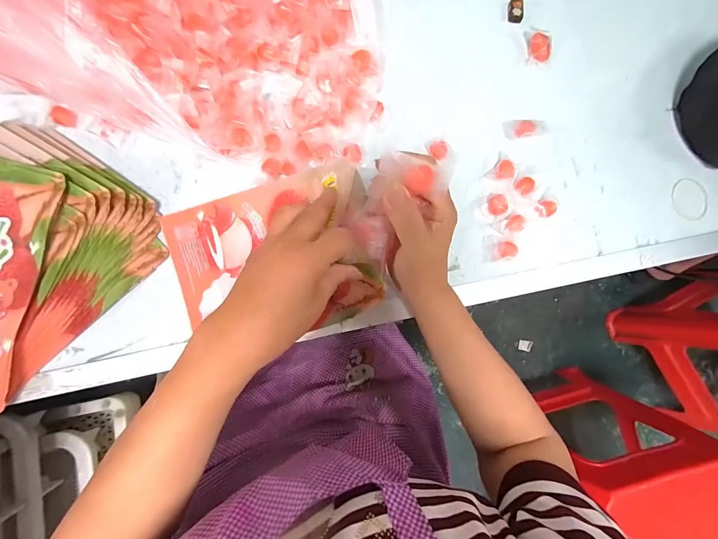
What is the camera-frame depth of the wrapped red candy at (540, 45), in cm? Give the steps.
Opposite edges: (538, 30), (538, 64)
True size parallel to the image plane ≈ 4.3 cm
Size in pixels = 64 - 30 = 34 px
Focal length ≈ 330 px
Depth = focal length × true size / size in pixels = 330 × 4.3 / 34 = 41.7 cm
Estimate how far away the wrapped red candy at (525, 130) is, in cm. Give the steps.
Opposite edges: (503, 131), (546, 126)
True size parallel to the image plane ≈ 5.2 cm
Size in pixels = √((546 - 503)² + (131 - 126)²) = 43 px
Depth = focal length × true size / size in pixels = 330 × 5.2 / 43 = 39.9 cm
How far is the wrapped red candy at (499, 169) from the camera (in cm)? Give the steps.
Opposite edges: (509, 157), (493, 180)
True size parallel to the image plane ≈ 3.2 cm
Size in pixels = √((509 - 493)² + (180 - 157)²) = 28 px
Depth = focal length × true size / size in pixels = 330 × 3.2 / 28 = 37.7 cm
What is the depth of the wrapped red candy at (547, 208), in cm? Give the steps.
Opposite edges: (534, 208), (557, 208)
True size parallel to the image plane ≈ 2.7 cm
Size in pixels = 557 - 534 = 23 px
Depth = focal length × true size / size in pixels = 330 × 2.7 / 23 = 38.7 cm
